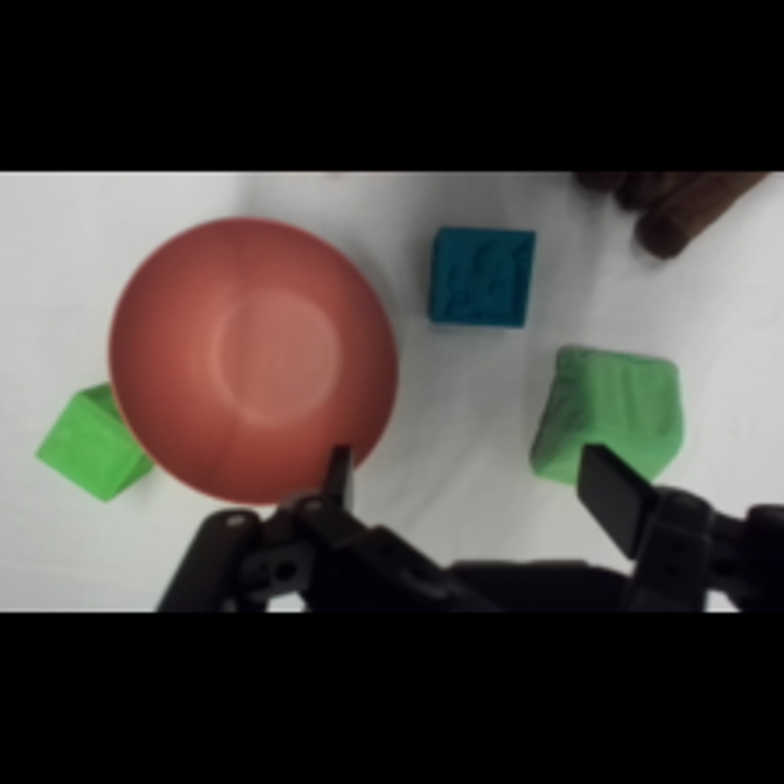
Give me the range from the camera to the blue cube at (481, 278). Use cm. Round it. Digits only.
25
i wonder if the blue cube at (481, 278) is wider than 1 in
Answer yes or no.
Yes
